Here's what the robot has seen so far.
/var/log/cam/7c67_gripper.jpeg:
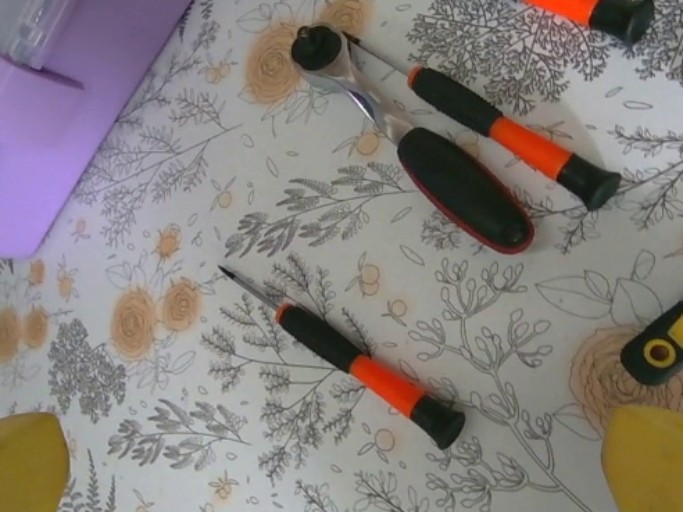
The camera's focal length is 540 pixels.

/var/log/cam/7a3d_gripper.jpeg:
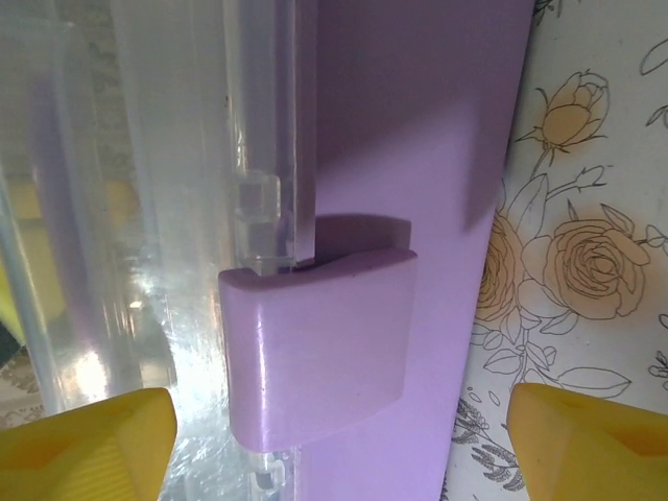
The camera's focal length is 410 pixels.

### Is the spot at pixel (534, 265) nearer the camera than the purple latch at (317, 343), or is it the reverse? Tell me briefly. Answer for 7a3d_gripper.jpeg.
Closer: the purple latch at (317, 343)

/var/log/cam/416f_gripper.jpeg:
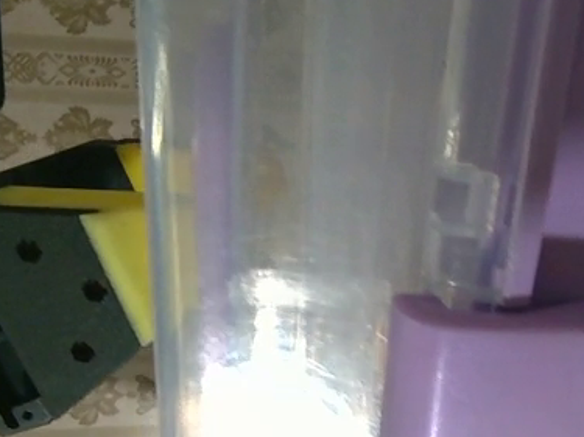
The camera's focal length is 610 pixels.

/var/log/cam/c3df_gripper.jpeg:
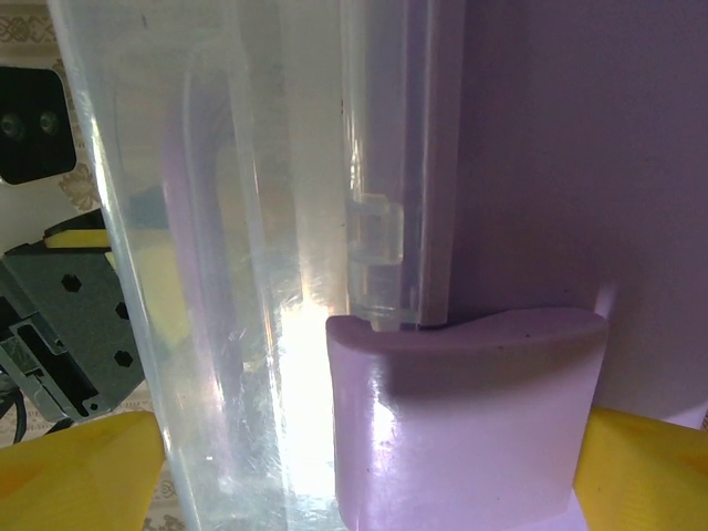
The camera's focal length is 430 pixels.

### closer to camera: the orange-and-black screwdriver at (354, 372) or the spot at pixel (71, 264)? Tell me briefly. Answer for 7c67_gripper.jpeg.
I'd say the orange-and-black screwdriver at (354, 372).

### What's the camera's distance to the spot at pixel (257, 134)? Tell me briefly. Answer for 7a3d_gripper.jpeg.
0.073 m or so.

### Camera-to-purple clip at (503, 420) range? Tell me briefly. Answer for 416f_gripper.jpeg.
Somewhere near 0.091 m.

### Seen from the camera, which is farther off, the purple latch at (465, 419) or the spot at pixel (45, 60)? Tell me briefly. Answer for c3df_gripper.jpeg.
The spot at pixel (45, 60), by depth.

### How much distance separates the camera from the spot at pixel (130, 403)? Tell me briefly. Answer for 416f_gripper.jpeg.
0.692 m, roughly.

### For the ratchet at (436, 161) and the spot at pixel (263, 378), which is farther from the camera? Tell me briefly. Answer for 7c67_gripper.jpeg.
The spot at pixel (263, 378) lies farther out.

